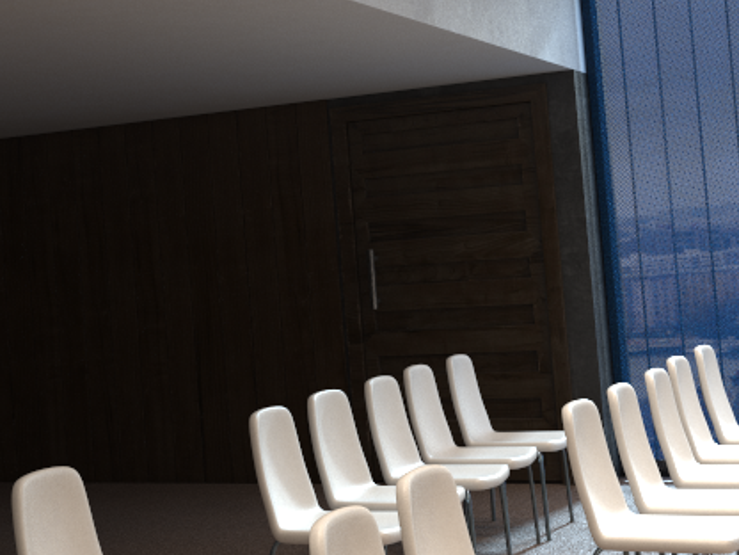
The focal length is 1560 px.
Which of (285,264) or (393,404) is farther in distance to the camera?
(285,264)

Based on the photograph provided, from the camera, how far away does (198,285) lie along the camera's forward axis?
10406mm

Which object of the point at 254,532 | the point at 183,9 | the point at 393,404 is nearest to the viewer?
the point at 183,9

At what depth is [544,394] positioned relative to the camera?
9.65 metres

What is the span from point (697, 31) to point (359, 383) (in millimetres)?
2967

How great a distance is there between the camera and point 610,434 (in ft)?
31.6

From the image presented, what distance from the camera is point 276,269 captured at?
1020cm

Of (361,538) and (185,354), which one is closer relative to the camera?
(361,538)

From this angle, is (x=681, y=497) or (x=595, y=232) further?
(x=595, y=232)

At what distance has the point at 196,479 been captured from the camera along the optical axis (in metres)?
10.5

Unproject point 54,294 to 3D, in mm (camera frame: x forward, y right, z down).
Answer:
(10814, -2213, 124)

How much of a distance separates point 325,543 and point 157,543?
5.10 meters

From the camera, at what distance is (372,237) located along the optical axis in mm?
10020

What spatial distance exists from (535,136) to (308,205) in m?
1.54

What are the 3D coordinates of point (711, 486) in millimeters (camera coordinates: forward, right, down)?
(6443, 1330, 814)

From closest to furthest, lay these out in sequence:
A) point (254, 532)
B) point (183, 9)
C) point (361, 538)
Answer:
point (361, 538) < point (183, 9) < point (254, 532)

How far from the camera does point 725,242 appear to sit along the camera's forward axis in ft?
30.9

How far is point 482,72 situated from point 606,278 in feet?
4.89

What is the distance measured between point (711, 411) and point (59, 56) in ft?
11.4

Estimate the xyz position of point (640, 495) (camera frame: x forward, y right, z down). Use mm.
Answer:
(5921, 972, 786)

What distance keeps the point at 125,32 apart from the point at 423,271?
3.84m

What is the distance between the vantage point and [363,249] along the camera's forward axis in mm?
10014

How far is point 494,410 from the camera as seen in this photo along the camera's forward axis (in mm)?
9783
